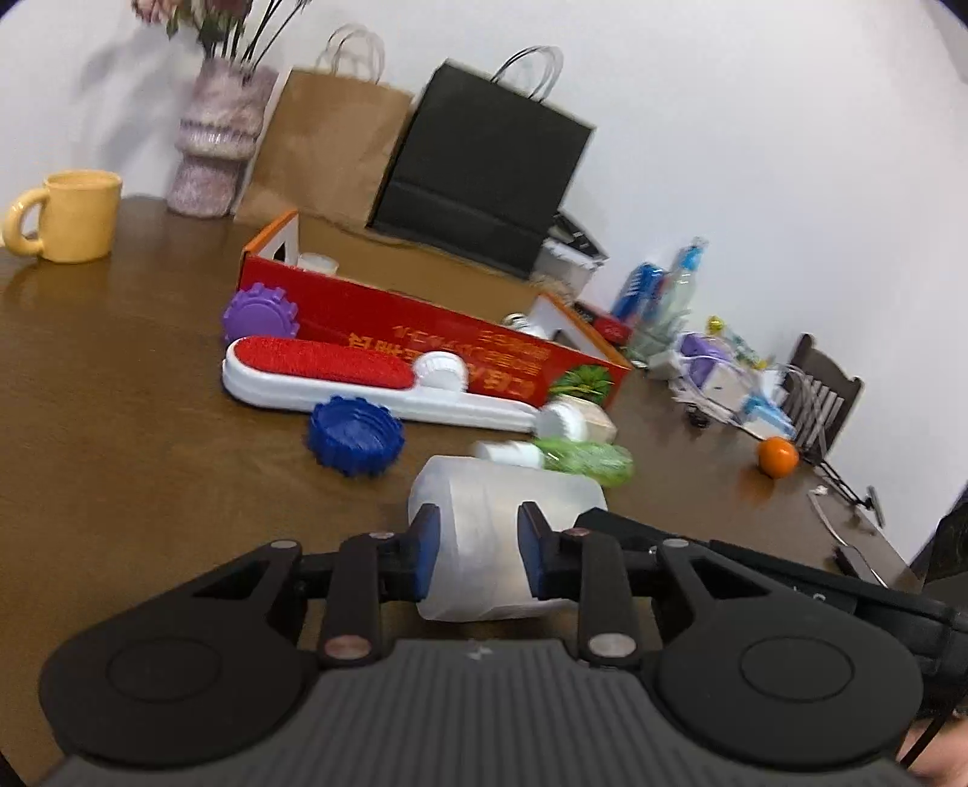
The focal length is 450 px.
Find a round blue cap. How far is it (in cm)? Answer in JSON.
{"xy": [354, 436], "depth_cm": 23.5}
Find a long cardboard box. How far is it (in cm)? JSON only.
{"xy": [423, 338], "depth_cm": 32.5}
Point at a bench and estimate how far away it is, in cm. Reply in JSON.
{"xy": [121, 424], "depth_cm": 18.6}
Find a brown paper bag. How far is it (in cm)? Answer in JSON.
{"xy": [327, 144], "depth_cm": 56.2}
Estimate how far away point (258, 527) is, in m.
0.182
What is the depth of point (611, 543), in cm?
9.6
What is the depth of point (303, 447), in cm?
24.1
